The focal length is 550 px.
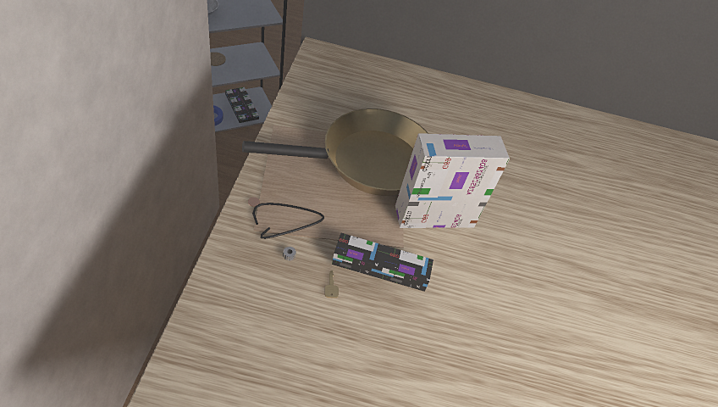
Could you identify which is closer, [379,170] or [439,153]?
[439,153]

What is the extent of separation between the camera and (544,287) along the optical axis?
1.045 meters

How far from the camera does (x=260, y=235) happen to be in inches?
40.14

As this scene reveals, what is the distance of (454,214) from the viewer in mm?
1065

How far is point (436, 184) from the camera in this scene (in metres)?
0.987

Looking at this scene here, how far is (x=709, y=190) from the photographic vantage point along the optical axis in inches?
51.13

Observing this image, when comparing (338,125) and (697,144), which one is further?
(697,144)

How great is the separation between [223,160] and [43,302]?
1276mm

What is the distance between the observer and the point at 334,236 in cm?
104.1

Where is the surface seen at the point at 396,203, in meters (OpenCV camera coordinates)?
(0.075, -0.001, 1.101)

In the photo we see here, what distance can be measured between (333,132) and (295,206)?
202mm

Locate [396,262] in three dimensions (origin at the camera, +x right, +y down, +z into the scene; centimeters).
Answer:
(6.7, 10.5, 98.2)

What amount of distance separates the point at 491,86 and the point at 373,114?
1.259 ft

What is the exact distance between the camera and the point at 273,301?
93.7 centimetres

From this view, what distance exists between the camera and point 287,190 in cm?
109.5

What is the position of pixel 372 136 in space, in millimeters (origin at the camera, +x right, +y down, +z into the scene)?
(29, -150, 1229)

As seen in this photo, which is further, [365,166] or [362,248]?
[365,166]

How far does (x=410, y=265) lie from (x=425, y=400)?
0.230 metres

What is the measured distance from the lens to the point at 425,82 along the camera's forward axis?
1.396m

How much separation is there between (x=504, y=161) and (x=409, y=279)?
26.5 centimetres

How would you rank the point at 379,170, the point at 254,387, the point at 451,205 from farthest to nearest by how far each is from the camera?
the point at 379,170
the point at 451,205
the point at 254,387

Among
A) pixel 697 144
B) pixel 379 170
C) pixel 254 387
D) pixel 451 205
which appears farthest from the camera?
pixel 697 144

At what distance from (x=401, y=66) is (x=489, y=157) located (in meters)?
0.560
